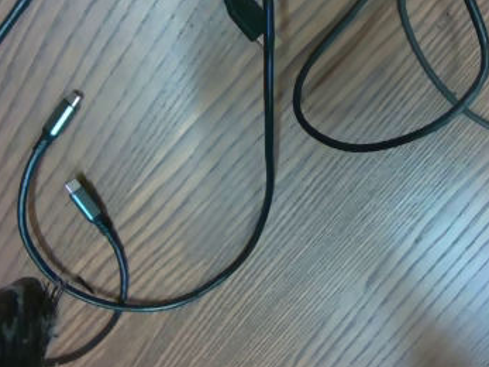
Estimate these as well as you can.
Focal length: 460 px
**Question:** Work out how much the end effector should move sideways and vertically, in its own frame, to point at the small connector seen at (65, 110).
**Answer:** Move 5.2 inches left and 1.1 inches down.

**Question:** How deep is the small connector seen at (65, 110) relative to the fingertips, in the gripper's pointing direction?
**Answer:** About 7.2 inches along the axis.

